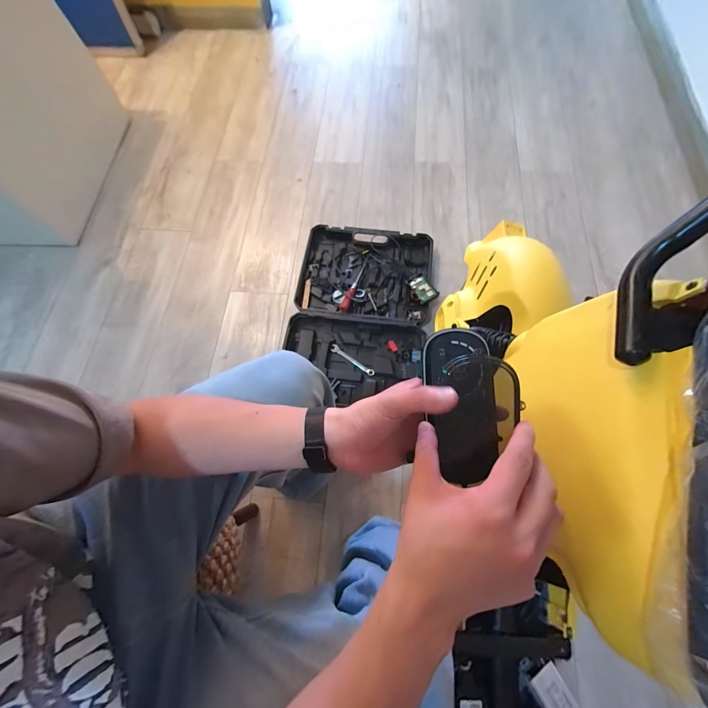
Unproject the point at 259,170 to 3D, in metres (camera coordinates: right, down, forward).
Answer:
(-0.370, -0.714, 1.218)

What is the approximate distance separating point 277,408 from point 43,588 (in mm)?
226

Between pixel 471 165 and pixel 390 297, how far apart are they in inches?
24.92

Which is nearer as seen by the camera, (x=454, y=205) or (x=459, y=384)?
(x=459, y=384)

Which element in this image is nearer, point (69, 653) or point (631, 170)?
point (69, 653)

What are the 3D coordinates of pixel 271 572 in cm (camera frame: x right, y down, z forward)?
(-20.4, 54.0, 77.0)

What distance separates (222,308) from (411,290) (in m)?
0.611

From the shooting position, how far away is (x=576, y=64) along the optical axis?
130.4cm

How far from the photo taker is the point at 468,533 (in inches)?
8.28

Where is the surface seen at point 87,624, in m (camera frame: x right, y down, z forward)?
(-0.230, 0.234, 0.270)

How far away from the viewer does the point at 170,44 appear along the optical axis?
52.45 inches

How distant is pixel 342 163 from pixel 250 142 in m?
0.413

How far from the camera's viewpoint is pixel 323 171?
3.829 ft

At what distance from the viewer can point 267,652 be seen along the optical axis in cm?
31.9

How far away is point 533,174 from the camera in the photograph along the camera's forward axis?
3.817ft

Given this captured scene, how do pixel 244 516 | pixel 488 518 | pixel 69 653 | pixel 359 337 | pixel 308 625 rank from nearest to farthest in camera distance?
pixel 488 518
pixel 69 653
pixel 308 625
pixel 244 516
pixel 359 337

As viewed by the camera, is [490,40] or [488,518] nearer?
[488,518]

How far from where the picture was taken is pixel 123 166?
1165 mm

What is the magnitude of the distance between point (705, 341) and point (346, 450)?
0.298m

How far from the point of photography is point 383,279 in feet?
3.296

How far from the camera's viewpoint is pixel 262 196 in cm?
117.8

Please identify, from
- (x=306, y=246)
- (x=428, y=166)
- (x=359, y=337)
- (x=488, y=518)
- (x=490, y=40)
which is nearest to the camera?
(x=488, y=518)

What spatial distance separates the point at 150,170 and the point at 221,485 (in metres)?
1.326
